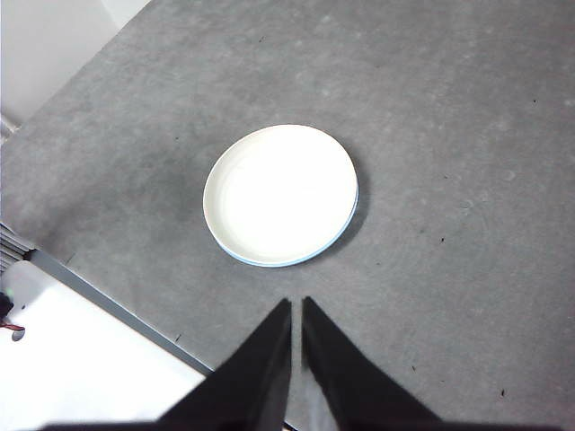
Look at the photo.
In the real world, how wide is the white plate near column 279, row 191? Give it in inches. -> Maybe 7.9in.
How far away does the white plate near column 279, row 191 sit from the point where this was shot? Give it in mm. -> 541mm.
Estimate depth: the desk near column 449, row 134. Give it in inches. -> I'd estimate 21.1in.
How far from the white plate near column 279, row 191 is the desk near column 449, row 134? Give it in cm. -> Around 23.7cm, point to point.
